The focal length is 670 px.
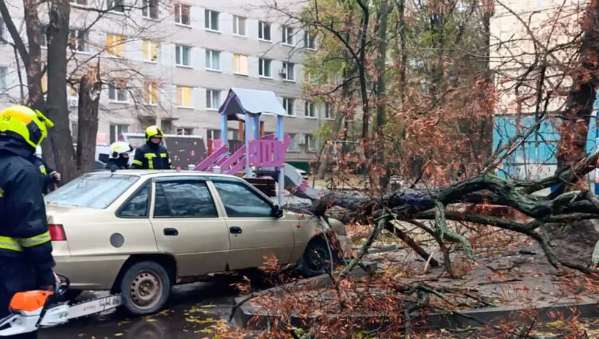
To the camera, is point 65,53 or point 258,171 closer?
point 65,53

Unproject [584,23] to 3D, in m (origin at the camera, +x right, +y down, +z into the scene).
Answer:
(3.79, -1.94, 8.82)

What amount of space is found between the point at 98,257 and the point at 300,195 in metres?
2.95

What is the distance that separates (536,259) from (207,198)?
451 centimetres

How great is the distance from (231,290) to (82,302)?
2700 millimetres

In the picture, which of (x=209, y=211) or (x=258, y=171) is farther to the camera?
(x=258, y=171)

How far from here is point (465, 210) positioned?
23.3 feet

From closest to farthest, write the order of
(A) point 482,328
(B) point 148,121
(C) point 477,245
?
(A) point 482,328 → (C) point 477,245 → (B) point 148,121

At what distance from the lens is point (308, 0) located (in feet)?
48.4

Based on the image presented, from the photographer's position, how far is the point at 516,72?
9.79 meters

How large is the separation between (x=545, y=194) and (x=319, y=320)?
11.8 feet

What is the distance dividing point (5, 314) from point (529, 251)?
7092 millimetres

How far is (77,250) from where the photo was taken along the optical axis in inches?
266

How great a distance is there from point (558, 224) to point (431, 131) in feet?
8.13

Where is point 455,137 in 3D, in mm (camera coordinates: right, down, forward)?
(2123, -435, 9013)

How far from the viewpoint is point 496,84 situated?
349 inches

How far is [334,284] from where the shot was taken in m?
5.95

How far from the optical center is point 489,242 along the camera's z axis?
26.8 ft

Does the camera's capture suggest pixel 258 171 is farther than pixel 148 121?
No

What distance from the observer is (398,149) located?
829 cm

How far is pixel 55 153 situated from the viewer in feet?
48.3

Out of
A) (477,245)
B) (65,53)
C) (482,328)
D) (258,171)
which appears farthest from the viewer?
(258,171)

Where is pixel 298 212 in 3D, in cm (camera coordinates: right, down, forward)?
(-1, 56, 862)
